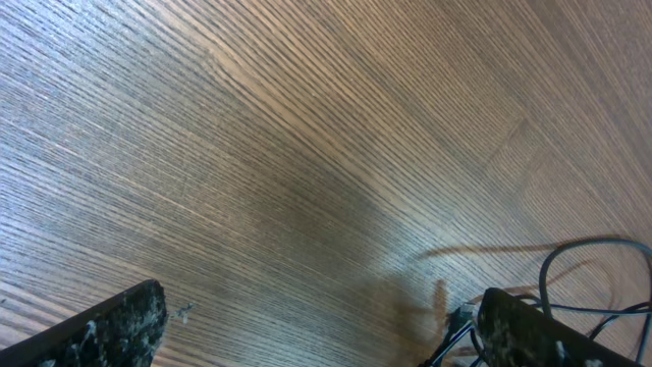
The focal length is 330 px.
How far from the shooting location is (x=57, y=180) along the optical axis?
0.13 metres

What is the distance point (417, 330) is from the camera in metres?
0.22

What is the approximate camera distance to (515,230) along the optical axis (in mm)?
231

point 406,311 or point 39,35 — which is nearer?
point 39,35

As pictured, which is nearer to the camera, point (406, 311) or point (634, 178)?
point (406, 311)

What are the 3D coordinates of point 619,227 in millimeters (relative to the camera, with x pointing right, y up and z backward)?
(244, -36, -272)

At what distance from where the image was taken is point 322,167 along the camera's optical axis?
0.17 m

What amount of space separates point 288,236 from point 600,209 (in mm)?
250

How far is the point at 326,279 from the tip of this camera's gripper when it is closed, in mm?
95

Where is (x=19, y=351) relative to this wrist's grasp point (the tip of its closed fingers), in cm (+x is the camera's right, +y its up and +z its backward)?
(-5.2, 0.5, 3.9)

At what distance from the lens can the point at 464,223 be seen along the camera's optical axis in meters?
0.21

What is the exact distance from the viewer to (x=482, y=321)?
0.310 ft

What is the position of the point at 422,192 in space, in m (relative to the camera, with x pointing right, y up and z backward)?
(0.056, -0.004, -0.195)

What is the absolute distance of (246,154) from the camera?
156 mm

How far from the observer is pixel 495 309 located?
0.09 meters

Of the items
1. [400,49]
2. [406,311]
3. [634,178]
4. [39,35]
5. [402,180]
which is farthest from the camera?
[634,178]

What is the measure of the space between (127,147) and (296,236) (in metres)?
0.09

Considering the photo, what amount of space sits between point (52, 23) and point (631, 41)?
0.33m

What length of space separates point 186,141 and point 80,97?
0.04 m

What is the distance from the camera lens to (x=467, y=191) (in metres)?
0.21

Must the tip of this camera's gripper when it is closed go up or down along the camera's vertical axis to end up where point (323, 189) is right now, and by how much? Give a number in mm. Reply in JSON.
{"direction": "up", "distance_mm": 31}

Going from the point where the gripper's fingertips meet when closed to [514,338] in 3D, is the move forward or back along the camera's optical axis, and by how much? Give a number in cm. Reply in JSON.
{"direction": "back", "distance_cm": 1.7}

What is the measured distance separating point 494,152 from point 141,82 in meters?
0.20

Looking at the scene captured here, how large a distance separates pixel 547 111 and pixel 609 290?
0.20 m

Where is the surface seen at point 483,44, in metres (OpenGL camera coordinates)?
(0.088, 0.079, -0.184)

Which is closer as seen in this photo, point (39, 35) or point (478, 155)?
point (39, 35)

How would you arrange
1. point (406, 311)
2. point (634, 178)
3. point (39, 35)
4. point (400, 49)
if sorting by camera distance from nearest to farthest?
point (39, 35), point (400, 49), point (406, 311), point (634, 178)
